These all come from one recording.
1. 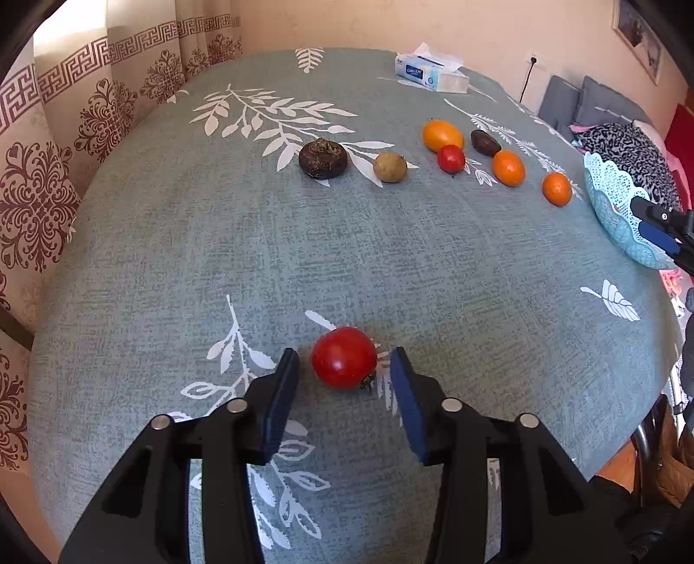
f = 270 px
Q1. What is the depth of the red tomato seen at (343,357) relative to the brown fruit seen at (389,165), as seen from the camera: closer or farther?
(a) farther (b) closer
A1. (b) closer

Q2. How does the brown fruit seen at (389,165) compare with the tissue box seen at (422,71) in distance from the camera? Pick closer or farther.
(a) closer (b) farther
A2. (a) closer

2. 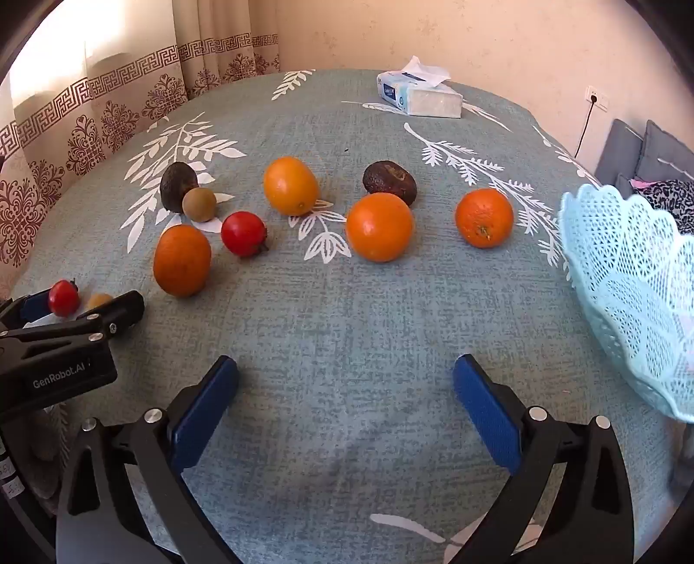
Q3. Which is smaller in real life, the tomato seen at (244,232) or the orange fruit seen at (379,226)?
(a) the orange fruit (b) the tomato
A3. (b) the tomato

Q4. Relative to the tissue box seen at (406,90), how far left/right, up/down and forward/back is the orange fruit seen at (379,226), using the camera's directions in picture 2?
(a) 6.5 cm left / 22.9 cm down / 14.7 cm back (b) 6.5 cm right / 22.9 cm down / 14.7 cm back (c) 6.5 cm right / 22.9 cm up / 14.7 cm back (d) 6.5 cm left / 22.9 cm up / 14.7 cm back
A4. (a) 6.5 cm left / 22.9 cm down / 14.7 cm back

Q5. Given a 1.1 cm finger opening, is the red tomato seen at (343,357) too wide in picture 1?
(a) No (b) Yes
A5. (b) Yes

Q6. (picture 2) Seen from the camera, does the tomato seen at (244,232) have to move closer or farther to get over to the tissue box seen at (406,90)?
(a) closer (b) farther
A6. (b) farther

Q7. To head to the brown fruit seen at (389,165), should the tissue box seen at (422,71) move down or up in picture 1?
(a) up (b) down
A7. (b) down

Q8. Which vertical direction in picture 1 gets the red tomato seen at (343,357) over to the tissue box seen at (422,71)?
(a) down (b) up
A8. (b) up

